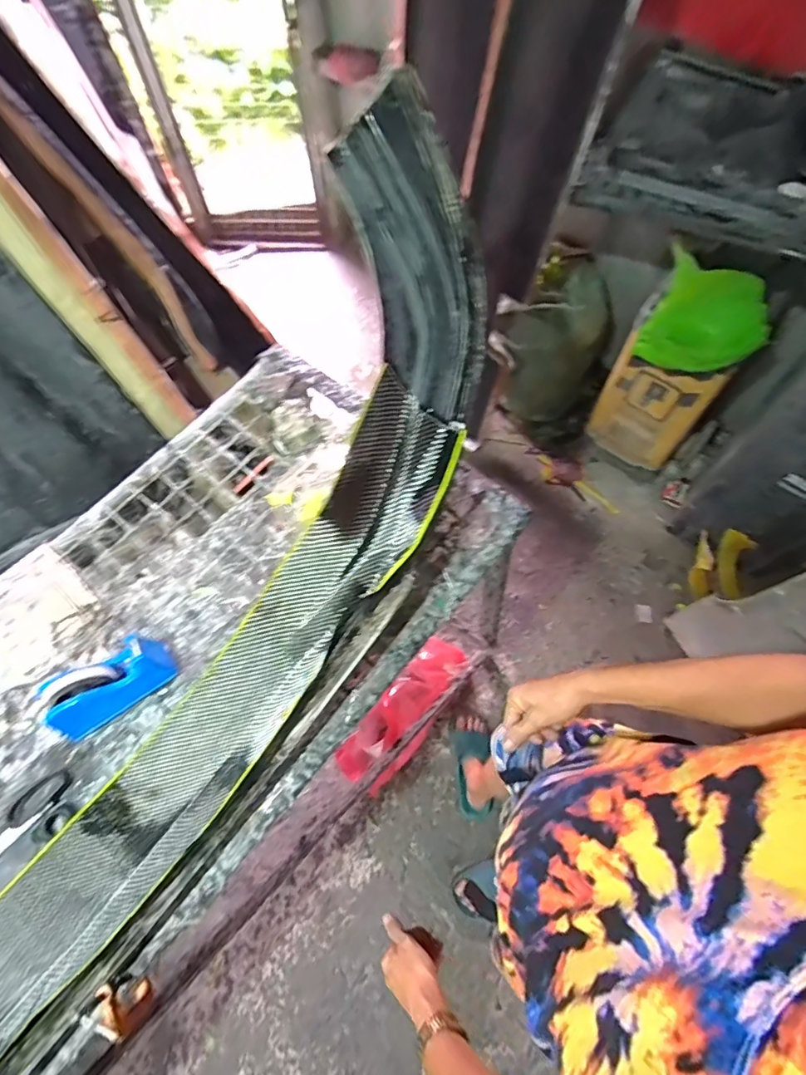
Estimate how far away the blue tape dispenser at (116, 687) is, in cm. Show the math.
Edge pixels: (43, 722), (171, 651)
Physical span ~ 20.7 cm
Span in pixels = sqrt((171 - 43)**2 + (722 - 651)**2) = 146 px
Focal length ~ 490 px
Distance = focal length * physical span / span in pixels = 490 * 20.7 / 146 = 69.5 cm
